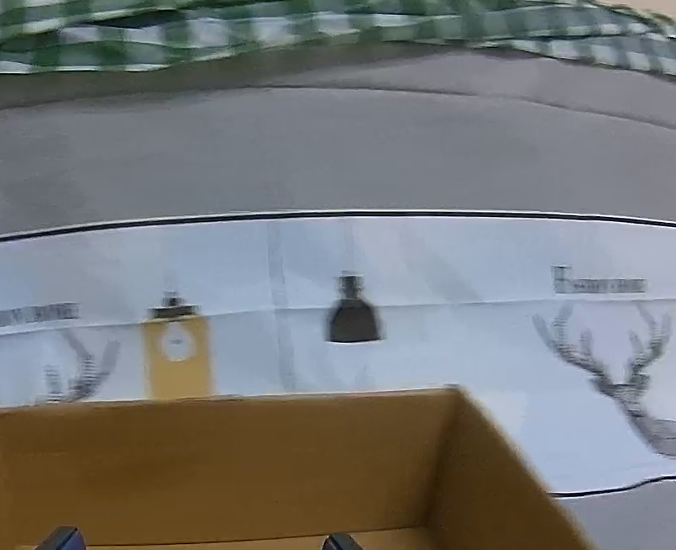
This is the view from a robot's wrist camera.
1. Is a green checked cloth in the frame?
Yep
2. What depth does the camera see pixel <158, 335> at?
Pixel <158, 335> sits about 54.9 cm away.
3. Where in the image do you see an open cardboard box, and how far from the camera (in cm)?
<211, 472>, 34.2 cm
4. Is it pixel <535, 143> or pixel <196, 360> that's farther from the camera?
The farther one is pixel <535, 143>.
